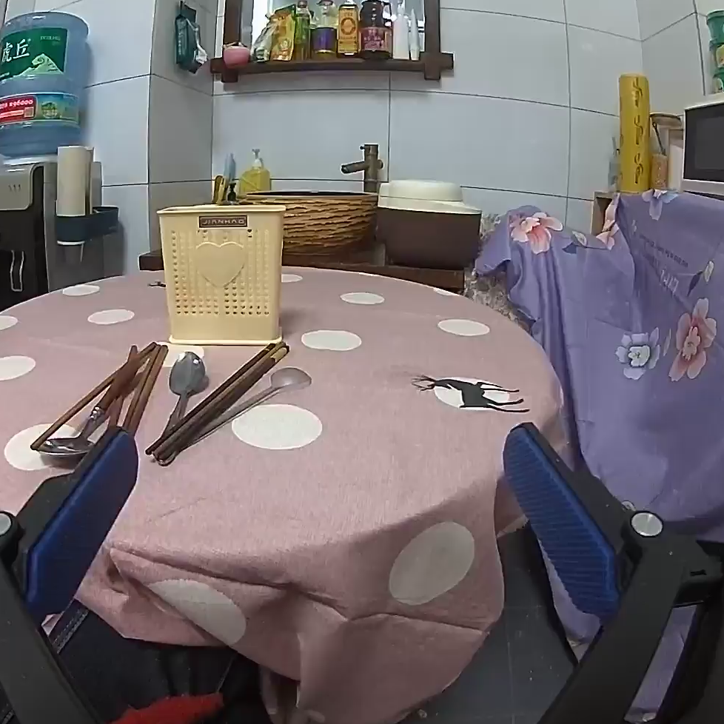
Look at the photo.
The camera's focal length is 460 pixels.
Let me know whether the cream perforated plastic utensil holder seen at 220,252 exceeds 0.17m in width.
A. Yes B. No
B.
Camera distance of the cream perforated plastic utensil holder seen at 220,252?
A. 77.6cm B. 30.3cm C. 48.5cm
C.
